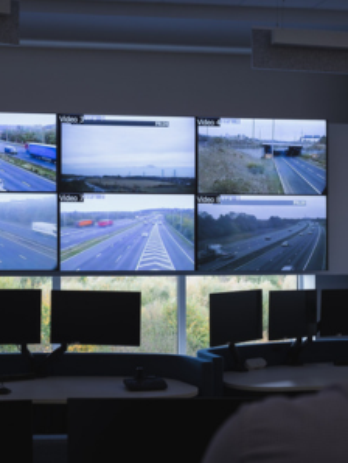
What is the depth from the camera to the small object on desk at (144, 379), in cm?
441.4
